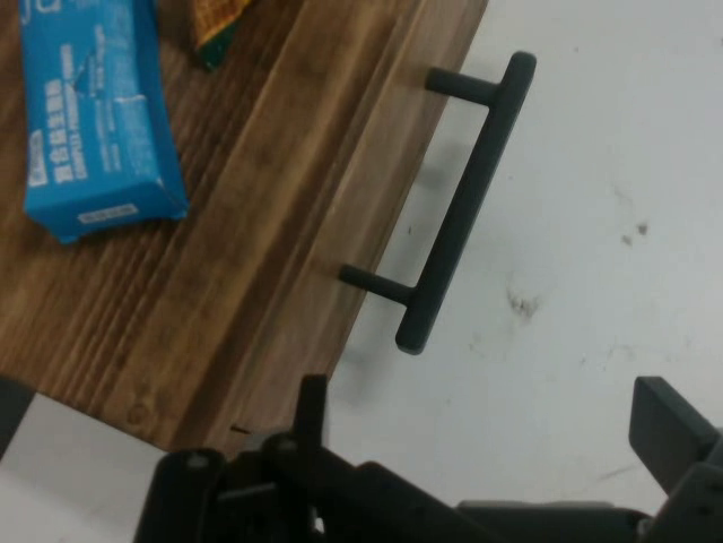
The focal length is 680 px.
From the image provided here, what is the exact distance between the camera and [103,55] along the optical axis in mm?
302

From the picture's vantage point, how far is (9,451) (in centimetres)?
44.1

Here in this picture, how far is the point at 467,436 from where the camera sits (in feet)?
1.32

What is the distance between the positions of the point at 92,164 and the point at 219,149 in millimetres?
58

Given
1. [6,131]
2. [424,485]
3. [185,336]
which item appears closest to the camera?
[185,336]

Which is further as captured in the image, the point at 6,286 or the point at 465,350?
the point at 465,350

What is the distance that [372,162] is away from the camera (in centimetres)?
35.2

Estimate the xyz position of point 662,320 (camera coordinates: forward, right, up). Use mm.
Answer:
(406, 177, -29)

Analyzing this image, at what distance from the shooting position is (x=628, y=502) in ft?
1.24

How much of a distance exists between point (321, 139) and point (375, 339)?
15.6cm

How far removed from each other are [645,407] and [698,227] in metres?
0.29

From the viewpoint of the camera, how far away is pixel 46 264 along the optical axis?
31.6cm

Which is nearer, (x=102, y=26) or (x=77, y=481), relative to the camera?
(x=102, y=26)

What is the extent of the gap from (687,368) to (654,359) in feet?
0.06

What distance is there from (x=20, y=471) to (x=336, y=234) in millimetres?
268

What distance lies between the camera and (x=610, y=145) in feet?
1.45

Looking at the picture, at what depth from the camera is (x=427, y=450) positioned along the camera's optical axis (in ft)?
1.32

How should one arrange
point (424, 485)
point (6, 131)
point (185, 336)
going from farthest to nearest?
point (424, 485)
point (6, 131)
point (185, 336)

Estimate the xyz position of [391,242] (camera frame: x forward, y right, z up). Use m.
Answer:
(0.444, 0.019, 0.018)

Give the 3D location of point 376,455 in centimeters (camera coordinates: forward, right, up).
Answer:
(40.8, 0.9, -11.0)

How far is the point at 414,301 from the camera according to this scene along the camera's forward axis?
1.163 ft

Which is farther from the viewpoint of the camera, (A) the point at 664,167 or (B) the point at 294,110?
(A) the point at 664,167

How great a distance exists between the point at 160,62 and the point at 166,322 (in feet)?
0.44
